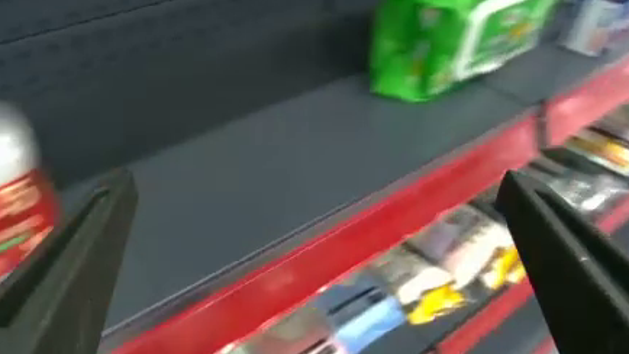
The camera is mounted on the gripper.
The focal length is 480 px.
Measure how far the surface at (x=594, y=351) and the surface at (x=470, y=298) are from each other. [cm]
72.6
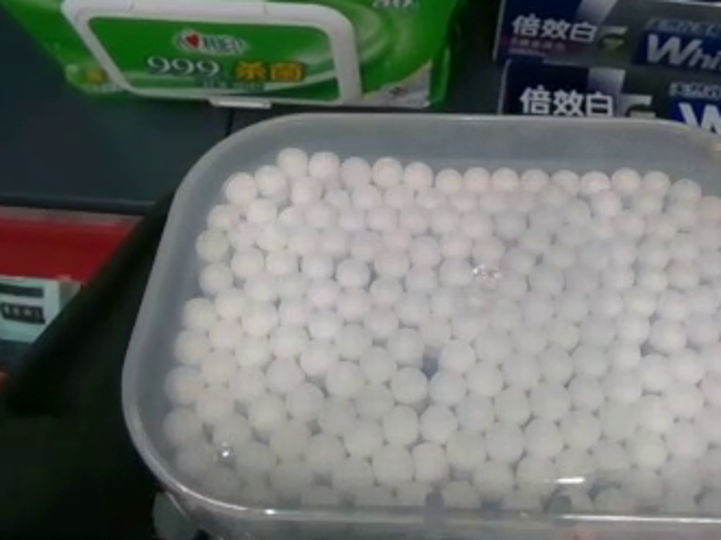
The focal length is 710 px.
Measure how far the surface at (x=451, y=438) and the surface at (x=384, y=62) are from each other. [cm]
24.5
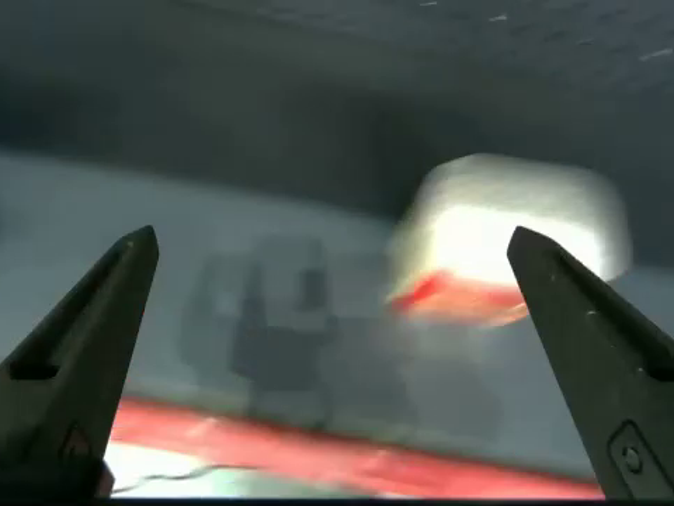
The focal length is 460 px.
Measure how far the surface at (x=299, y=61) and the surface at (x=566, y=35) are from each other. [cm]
20.2
